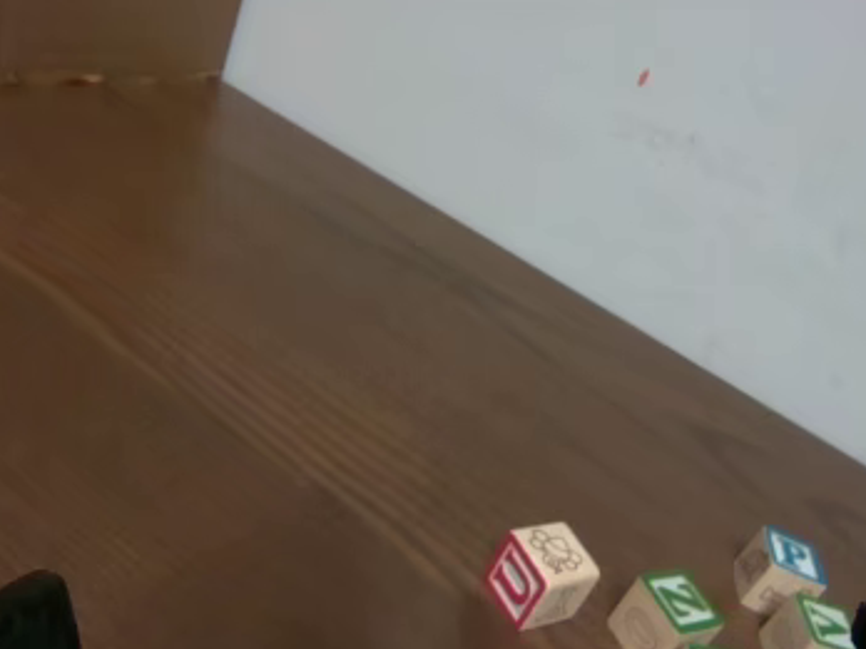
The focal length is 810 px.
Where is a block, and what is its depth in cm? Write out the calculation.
Position in the image: (541, 573)
Opposite edges: (497, 602), (580, 547)
Size in pixels = sqrt((580 - 497)^2 + (602 - 547)^2) = 100 px
Actual size: about 4.1 cm
Distance = focal length * actual size / size in pixels = 810 * 4.1 / 100 = 33.2 cm
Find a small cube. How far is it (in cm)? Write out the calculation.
Position in the image: (663, 620)
Opposite edges: (619, 643), (700, 594)
Size in pixels = sqrt((700 - 619)^2 + (643 - 594)^2) = 95 px
Actual size: about 4.0 cm
Distance = focal length * actual size / size in pixels = 810 * 4.0 / 95 = 34.1 cm
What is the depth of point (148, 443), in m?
0.34
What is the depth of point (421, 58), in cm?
64.4
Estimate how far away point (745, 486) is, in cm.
49.7
